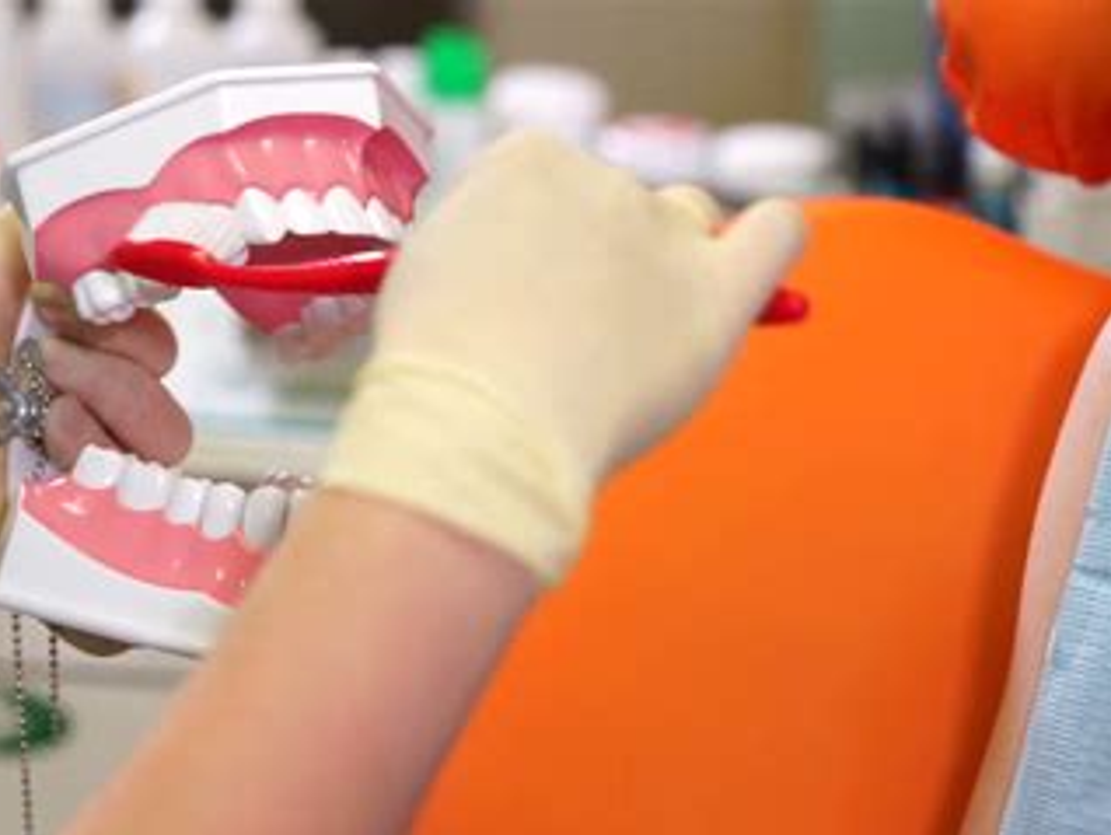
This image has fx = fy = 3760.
I'd like the real length of the red toothbrush, please. Use mm. No need to be exact. Return JSON.
Answer:
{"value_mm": 178}
Okay, and how long is the dental teeth model? Use mm. No need to be exact. Return JSON.
Answer:
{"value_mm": 156}
Who's farther from the camera here, the red toothbrush or the metal ball chain at (26,728)? Return JSON.
Answer:
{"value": "metal ball chain"}
